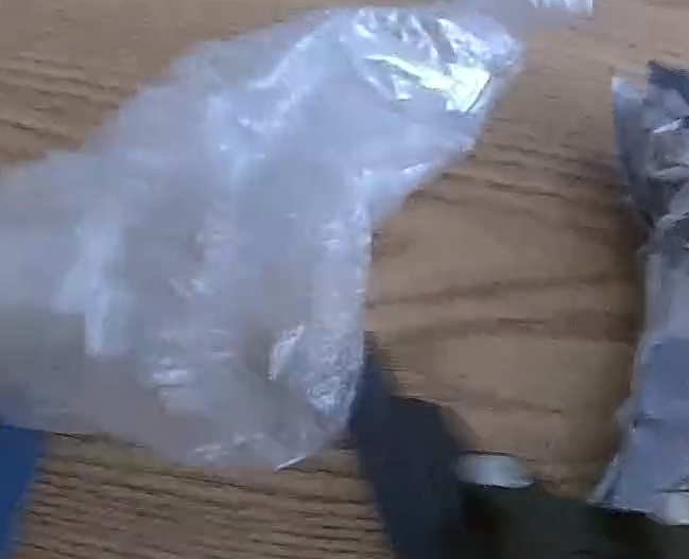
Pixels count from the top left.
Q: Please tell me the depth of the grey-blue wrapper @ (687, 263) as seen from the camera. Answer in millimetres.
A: Depth: 141 millimeters.
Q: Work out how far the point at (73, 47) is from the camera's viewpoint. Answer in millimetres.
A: 156 millimeters.
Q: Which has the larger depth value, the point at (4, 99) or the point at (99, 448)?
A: That's the point at (4, 99).
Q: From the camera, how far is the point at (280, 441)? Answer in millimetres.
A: The depth is 116 millimeters.
